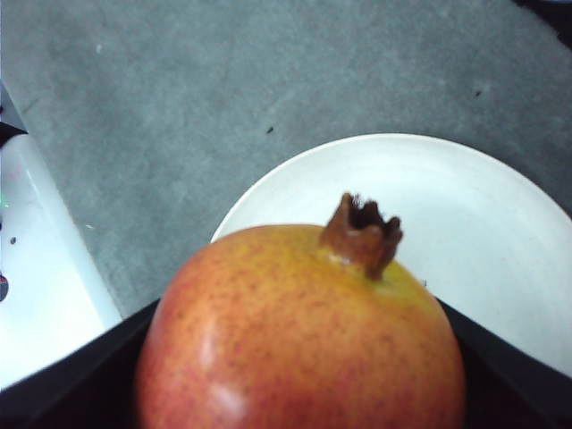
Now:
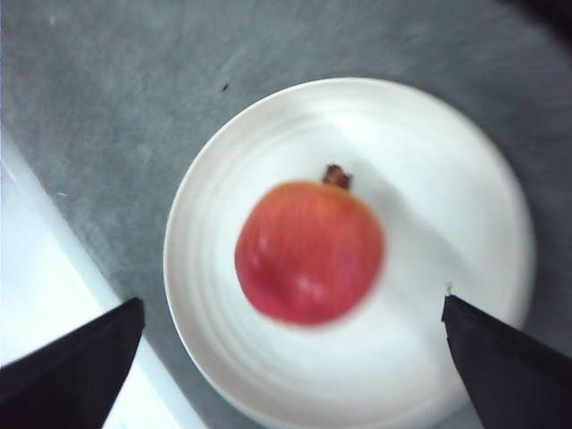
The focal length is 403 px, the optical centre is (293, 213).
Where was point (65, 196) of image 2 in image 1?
[93, 228]
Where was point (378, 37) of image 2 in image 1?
[441, 90]
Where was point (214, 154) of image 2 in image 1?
[254, 202]
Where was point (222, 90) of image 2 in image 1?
[267, 133]
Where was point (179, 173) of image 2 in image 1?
[213, 217]
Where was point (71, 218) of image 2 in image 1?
[96, 253]
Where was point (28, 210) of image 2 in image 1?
[53, 239]
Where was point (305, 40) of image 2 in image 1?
[360, 88]
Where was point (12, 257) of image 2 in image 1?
[31, 288]
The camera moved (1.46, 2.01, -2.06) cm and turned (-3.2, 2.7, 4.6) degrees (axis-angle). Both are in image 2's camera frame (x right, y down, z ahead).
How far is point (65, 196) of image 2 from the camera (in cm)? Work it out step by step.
Same point in image 1: (93, 228)
Lens distortion: small
Without the rotation = (93, 228) rotated by (3.2, -2.7, -4.6) degrees = (70, 223)
Shift in y = 223 - 196 = 27 px
Pixels from centre = 223 - 213 = 10 px
Depth = (focal length * move down - pixels from centre * move ahead) / shift = (403 * 2.01 - 10 * (-2.06)) / 27 = (810.03 - (-20.6)) / 27 = 830.63 / 27 = 30.8 cm
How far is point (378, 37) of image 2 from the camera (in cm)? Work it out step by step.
Same point in image 1: (441, 90)
Lens distortion: small
Without the rotation = (441, 90) rotated by (3.2, -2.7, -4.6) degrees = (411, 56)
Shift in x = 411 - 378 = 33 px
Pixels from centre = 411 - 293 = 118 px
Depth = (focal length * move right - pixels from centre * move ahead) / shift = (403 * 1.46 - 118 * (-2.06)) / 33 = (588.38 - (-243.08)) / 33 = 831.46 / 33 = 25.2 cm
